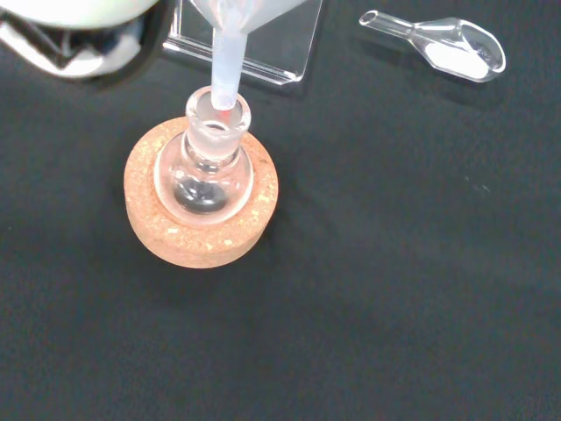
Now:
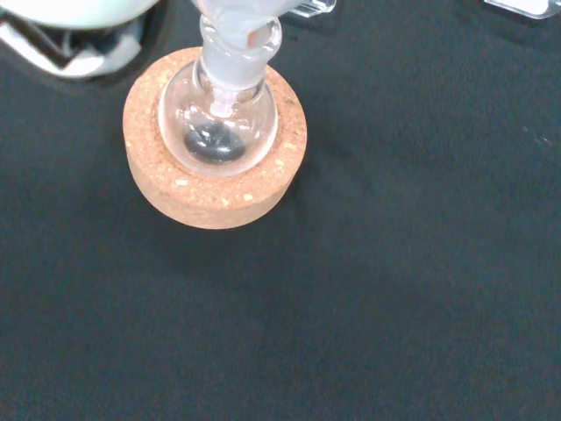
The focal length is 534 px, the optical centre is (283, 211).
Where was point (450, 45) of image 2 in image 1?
[402, 107]
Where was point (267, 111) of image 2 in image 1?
[244, 170]
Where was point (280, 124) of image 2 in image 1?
[256, 179]
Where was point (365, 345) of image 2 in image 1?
[328, 366]
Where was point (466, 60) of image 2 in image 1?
[416, 119]
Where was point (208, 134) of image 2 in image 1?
[194, 191]
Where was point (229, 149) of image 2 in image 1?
[213, 202]
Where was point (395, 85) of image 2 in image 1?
[355, 142]
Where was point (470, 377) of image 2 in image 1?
[418, 393]
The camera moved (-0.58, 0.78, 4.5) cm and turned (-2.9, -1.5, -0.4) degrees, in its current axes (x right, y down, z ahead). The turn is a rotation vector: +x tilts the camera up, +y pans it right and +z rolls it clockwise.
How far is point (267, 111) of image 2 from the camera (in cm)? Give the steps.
Same point in image 1: (244, 170)
Lens distortion: small
With the camera's turn undone = (244, 170) rotated by (2.9, 1.5, 0.4) degrees = (258, 143)
Disparity in y = 143 - 111 = 32 px
Pixels from centre = 143 - 211 = -68 px
Depth = (focal length * move down - pixels from centre * move ahead) / disparity = (534 * 0.78 - (-68) * 4.5) / 32 = (416.52 - (-306)) / 32 = 722.52 / 32 = 22.6 cm
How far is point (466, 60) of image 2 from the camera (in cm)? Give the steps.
Same point in image 1: (416, 119)
Lens distortion: small
With the camera's turn undone = (416, 119) rotated by (2.9, 1.5, 0.4) degrees = (433, 91)
Disparity in x = 433 - 466 = -33 px
Pixels from centre = 433 - 283 = 150 px
Depth = (focal length * move right - pixels from centre * move ahead) / disparity = (534 * (-0.58) - 150 * 4.5) / (-33) = (-309.72 - 675) / (-33) = -984.72 / (-33) = 29.8 cm
